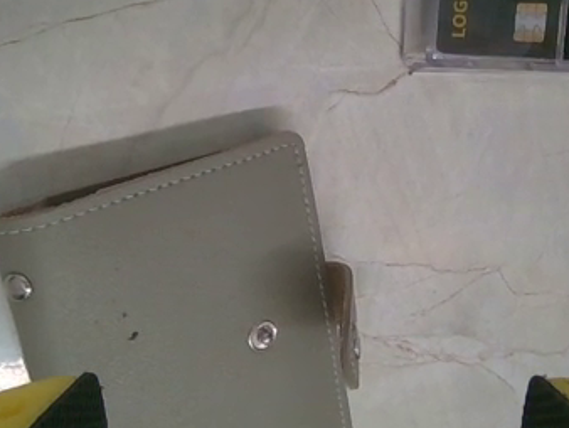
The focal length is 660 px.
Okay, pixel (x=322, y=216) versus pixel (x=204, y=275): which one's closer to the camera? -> pixel (x=204, y=275)
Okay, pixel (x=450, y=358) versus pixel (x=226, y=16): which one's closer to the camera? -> pixel (x=226, y=16)
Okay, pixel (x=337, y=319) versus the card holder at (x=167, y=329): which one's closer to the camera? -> the card holder at (x=167, y=329)
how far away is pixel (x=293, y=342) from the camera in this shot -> 19.1 cm
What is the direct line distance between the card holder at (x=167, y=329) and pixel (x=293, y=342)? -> 4.0 cm
